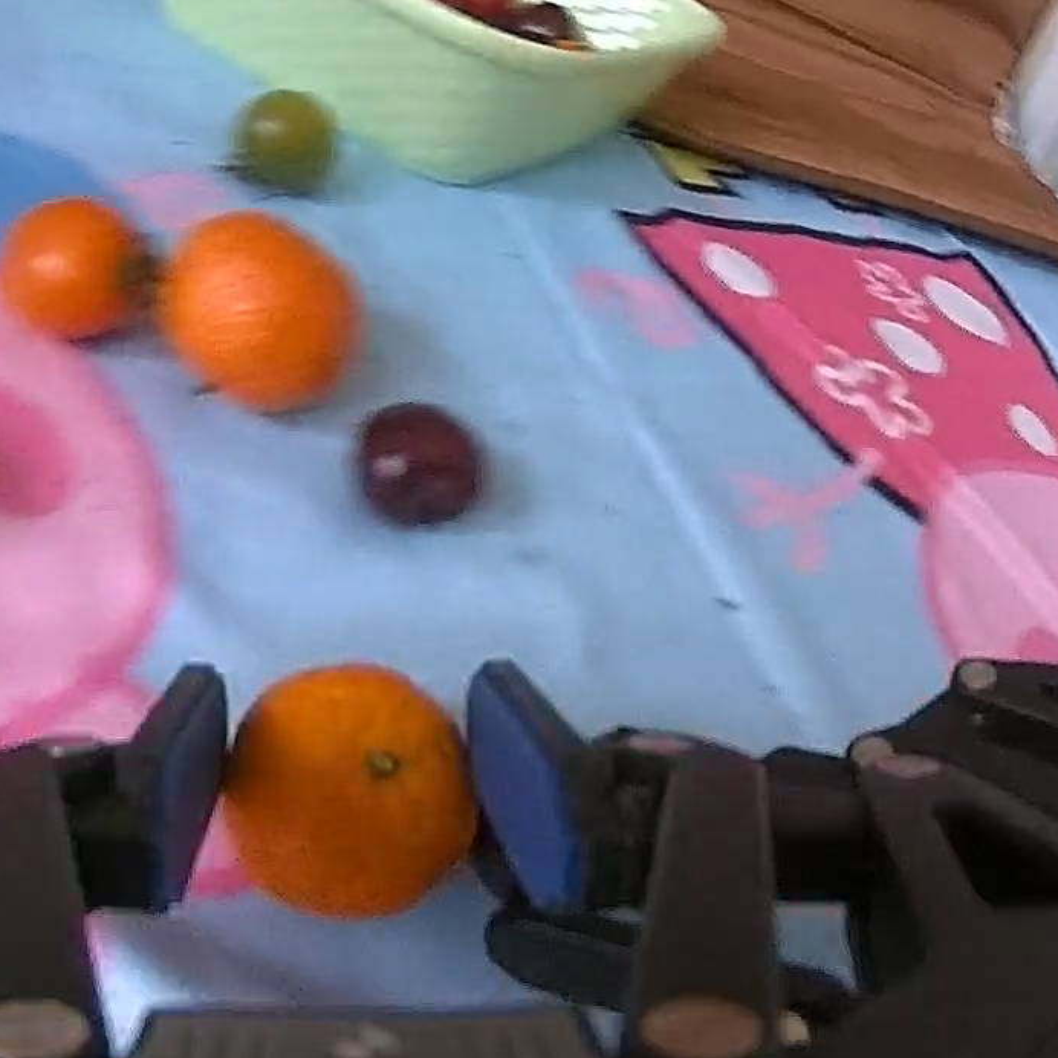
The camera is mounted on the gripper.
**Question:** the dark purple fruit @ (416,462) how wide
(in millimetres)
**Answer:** It's about 24 millimetres across.

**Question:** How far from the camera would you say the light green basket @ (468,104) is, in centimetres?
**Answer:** About 30 centimetres.

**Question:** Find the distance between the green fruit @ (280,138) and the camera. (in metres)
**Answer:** The green fruit @ (280,138) sits about 0.28 metres away.

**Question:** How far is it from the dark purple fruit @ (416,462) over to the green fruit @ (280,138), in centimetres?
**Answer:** My estimate is 11 centimetres.

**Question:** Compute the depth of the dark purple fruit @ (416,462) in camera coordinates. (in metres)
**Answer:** It's roughly 0.22 metres from the lens.

